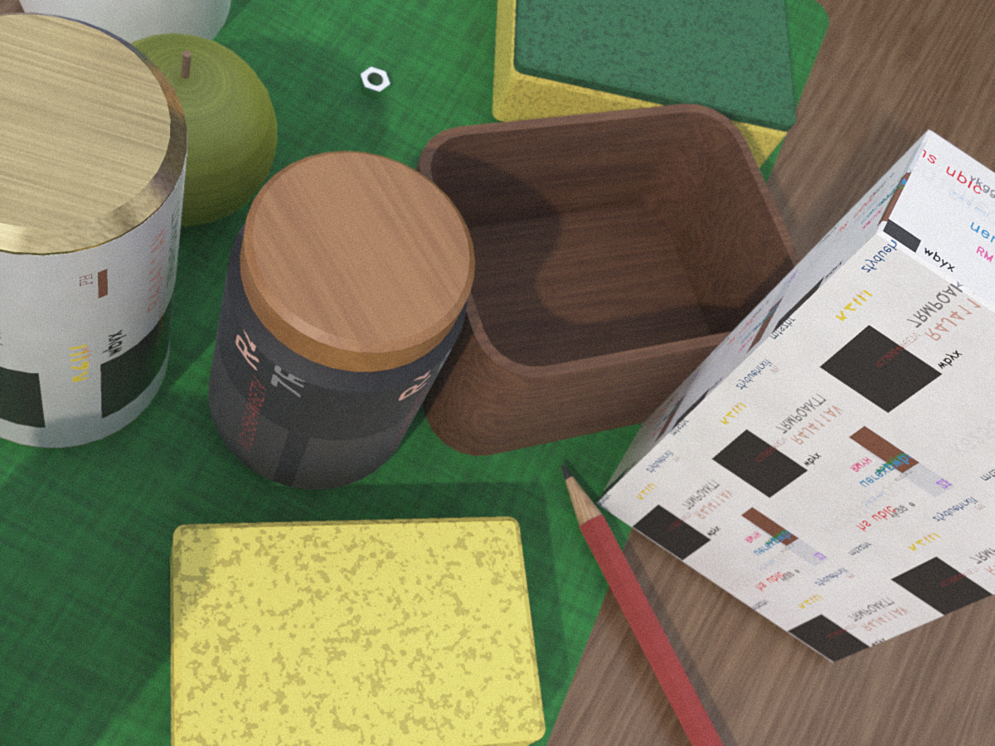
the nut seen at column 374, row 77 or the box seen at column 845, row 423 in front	the box
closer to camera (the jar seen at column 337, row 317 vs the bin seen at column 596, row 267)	the jar
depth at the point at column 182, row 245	40.5 cm
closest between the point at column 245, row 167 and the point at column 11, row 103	the point at column 11, row 103
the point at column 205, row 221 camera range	39.0 cm
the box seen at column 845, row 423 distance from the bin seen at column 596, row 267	15.4 cm
